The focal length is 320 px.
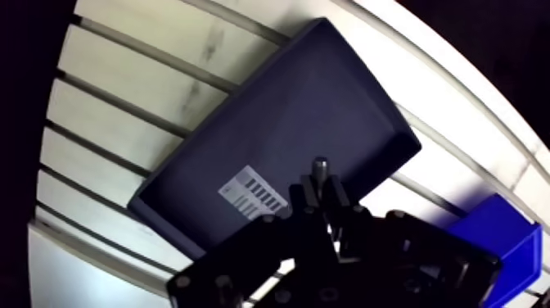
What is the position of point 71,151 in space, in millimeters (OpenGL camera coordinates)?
(-177, 6, -251)

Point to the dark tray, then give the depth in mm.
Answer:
(278, 123), 238 mm

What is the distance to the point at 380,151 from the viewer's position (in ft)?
0.805

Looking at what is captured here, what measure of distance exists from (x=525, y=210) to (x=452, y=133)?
0.644 ft

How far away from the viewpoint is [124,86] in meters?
0.229

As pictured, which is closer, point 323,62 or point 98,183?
point 323,62

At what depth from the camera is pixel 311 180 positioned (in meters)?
0.169

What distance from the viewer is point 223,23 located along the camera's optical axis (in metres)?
0.212

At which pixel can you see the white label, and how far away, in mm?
(253,193), 262 mm

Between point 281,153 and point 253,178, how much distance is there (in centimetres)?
3.1

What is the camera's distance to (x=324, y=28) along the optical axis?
0.661 feet

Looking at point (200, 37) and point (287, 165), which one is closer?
point (200, 37)

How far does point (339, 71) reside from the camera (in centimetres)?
22.3

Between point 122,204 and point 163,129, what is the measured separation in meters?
0.090

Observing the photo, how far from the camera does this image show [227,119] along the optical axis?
23.6 cm

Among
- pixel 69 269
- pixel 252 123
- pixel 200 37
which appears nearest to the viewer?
pixel 200 37

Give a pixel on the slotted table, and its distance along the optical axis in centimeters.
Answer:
[123,74], 22.5 centimeters

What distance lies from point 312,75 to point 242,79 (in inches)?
2.03

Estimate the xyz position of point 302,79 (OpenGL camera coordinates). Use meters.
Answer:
(0.029, 0.057, -0.225)

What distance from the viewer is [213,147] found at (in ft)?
0.803
